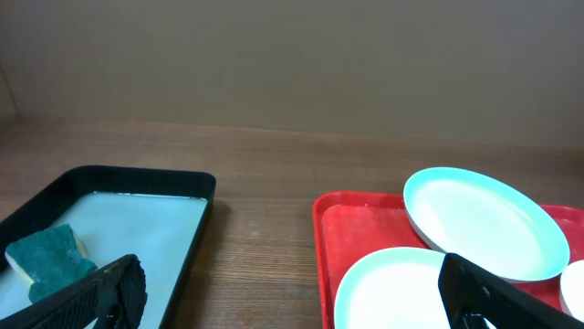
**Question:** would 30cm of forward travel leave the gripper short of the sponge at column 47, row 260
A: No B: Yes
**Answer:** A

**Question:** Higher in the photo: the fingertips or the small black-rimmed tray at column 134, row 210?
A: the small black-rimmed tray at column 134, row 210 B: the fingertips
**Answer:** A

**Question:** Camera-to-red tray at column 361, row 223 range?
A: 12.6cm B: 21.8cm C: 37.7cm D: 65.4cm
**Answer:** C

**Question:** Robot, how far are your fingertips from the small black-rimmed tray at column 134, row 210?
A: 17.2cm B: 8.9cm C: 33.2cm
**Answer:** C

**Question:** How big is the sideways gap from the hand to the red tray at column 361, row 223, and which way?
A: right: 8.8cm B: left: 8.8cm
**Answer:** A

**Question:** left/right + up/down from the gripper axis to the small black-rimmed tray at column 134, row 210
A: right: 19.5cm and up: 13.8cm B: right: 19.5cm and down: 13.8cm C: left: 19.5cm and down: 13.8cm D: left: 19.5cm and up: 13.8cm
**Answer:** C

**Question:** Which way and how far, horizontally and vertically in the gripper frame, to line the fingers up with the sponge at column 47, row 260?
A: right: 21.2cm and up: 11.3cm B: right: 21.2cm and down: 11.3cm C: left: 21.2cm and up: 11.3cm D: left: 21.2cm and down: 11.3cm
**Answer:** D

